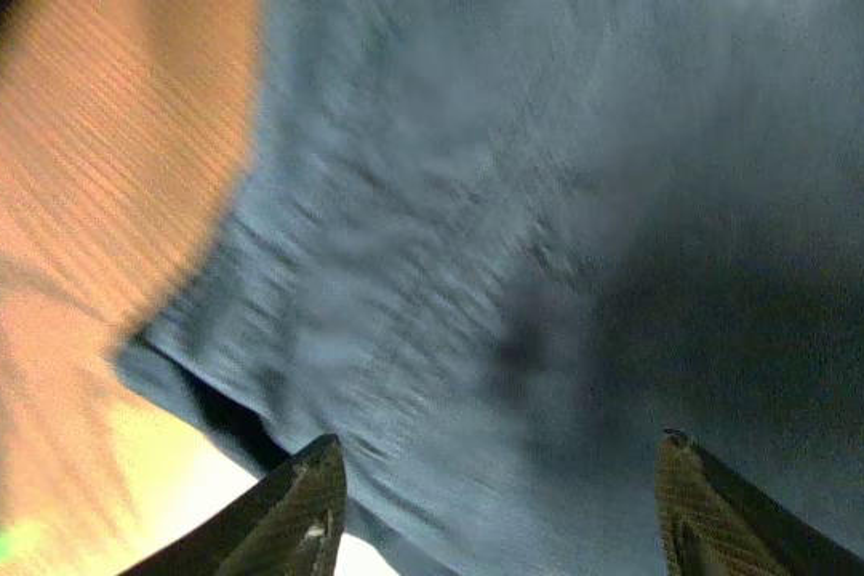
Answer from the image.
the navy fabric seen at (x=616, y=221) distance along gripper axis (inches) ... 4.1
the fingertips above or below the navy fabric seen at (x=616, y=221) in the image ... below
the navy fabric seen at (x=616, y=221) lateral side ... right
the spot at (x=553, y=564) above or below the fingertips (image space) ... below
